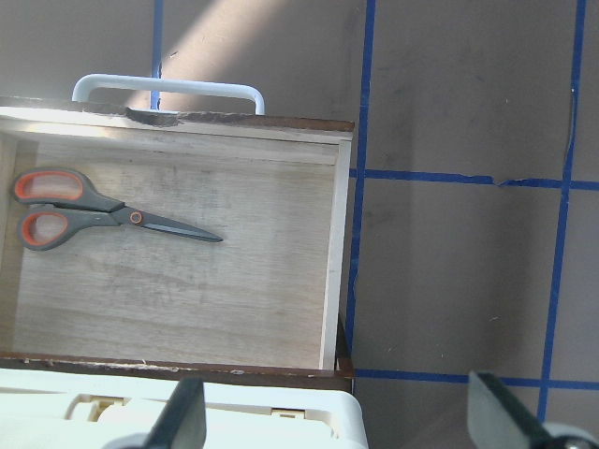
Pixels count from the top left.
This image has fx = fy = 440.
how much sideways and how much vertical for the gripper to target the white bar handle
Report lengths in metres. Answer: 0.192 left and 0.158 up
How far ahead along the tool axis is the white bar handle from the TCP? Report lengths in metres. Just the number. Answer: 0.224
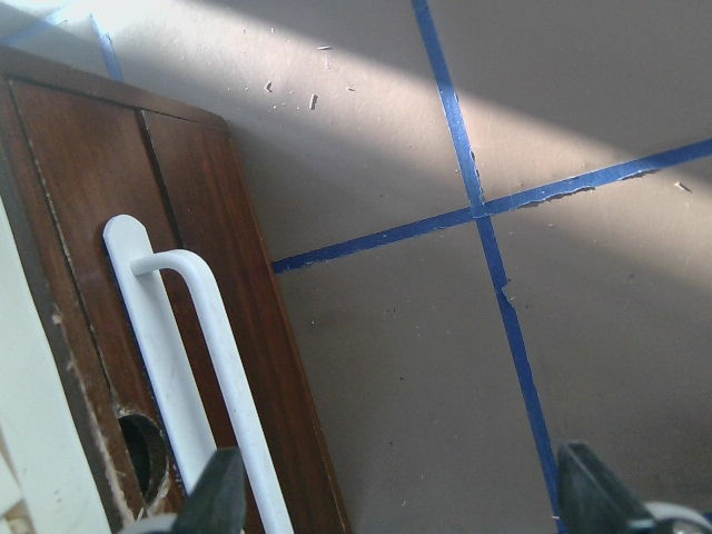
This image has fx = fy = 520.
how much sideways and how much vertical for the gripper to target the white bar handle at pixel 145,266
Report lengths in metres. Answer: 0.106 left and 0.052 up
How far ahead along the tool axis is the white bar handle at pixel 145,266 from the TCP? Report lengths in metres. Just the number. Answer: 0.071
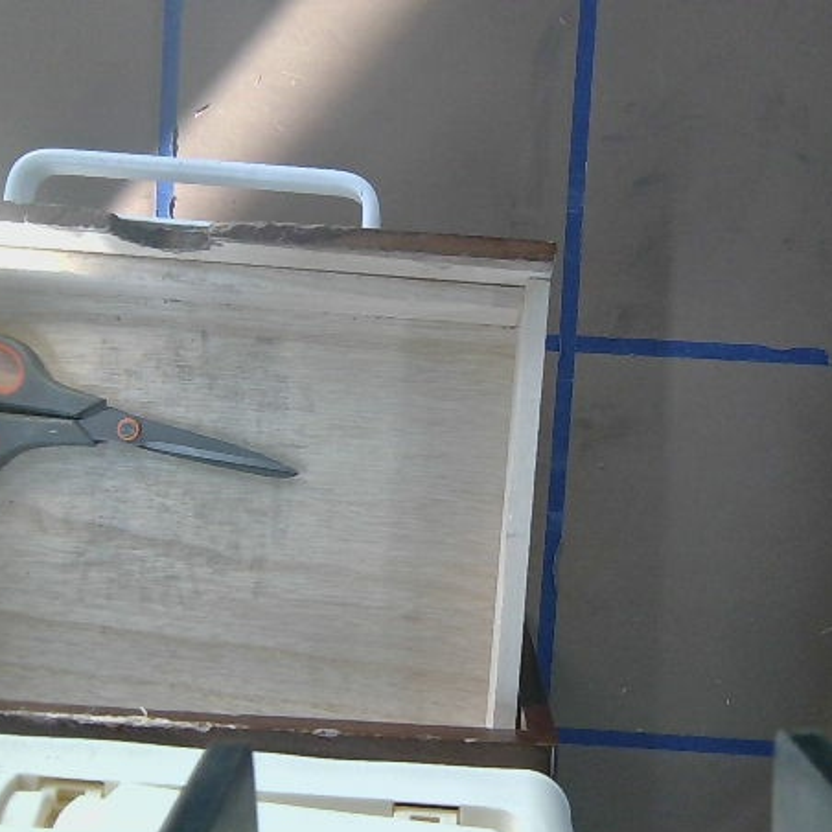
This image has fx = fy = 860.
how much sideways and how much vertical for the gripper to target the white bar handle
Report lengths in metres. Answer: 0.192 left and 0.156 up
How far ahead along the tool axis is the white bar handle from the TCP? Report lengths in metres. Just the number. Answer: 0.225
